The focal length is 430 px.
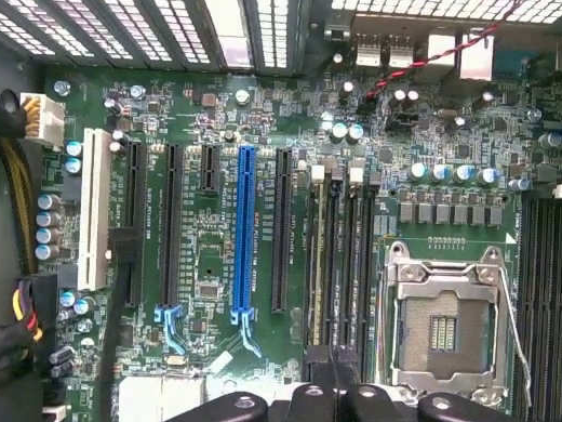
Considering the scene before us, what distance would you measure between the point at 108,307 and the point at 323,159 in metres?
0.142

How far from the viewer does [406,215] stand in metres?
0.236

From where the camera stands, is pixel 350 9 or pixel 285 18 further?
pixel 350 9

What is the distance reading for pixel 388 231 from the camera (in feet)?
0.794

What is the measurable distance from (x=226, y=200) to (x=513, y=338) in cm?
18.4

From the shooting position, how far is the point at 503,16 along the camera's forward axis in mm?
201

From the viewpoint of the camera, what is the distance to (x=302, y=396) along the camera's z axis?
0.350ft

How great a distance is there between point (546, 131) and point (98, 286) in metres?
0.271

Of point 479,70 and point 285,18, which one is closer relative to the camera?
point 285,18

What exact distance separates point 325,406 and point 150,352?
16.8 centimetres

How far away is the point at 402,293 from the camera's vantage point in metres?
0.235

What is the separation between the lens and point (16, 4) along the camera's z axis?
18.3 cm

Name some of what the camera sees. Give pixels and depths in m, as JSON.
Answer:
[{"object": "empty silver processor socket", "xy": [442, 326], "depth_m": 0.238}, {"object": "ram", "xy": [319, 256], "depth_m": 0.240}]

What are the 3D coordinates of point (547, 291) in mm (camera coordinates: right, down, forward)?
(156, 47, 237)

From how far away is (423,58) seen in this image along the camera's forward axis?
0.224 metres

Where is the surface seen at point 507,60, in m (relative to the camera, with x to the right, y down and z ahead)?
(0.129, -0.086, 0.238)

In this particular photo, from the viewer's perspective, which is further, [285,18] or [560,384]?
[560,384]

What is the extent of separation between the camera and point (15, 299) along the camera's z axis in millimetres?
213
